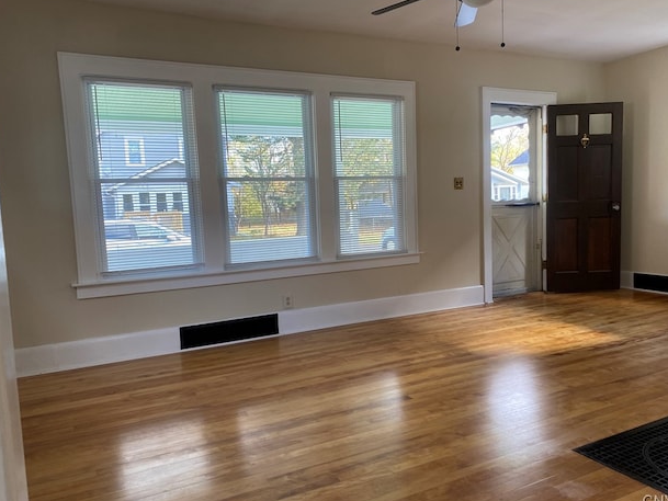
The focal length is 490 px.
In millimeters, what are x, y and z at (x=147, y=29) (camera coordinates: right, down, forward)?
(-1460, -1736, 3853)

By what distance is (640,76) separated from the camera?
5.67 m

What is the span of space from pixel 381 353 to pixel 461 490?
184 cm

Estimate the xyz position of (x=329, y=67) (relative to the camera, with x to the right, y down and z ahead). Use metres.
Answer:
(-0.04, -1.69, 4.53)

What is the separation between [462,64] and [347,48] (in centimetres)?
135

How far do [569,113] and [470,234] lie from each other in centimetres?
191

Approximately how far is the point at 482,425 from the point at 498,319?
2370mm

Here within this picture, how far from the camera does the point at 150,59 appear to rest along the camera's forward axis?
152 inches

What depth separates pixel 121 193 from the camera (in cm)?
381

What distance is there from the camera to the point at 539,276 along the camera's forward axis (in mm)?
6068

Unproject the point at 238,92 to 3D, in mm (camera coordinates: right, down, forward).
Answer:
(-812, -1345, 4174)

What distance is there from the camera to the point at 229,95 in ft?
13.6

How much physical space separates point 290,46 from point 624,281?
4.87 meters

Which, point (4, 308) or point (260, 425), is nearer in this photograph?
point (4, 308)

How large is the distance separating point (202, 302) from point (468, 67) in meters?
3.64

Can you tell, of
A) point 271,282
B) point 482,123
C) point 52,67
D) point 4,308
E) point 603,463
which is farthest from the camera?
point 482,123

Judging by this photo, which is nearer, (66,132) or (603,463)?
(603,463)

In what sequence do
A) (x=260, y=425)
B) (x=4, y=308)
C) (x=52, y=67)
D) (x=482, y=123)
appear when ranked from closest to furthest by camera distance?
(x=4, y=308)
(x=260, y=425)
(x=52, y=67)
(x=482, y=123)

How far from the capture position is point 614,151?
5716mm

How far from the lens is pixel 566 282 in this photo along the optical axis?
5.85m

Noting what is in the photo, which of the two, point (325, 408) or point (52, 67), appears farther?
point (52, 67)

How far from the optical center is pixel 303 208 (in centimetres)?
452

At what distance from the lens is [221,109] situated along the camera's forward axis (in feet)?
13.5
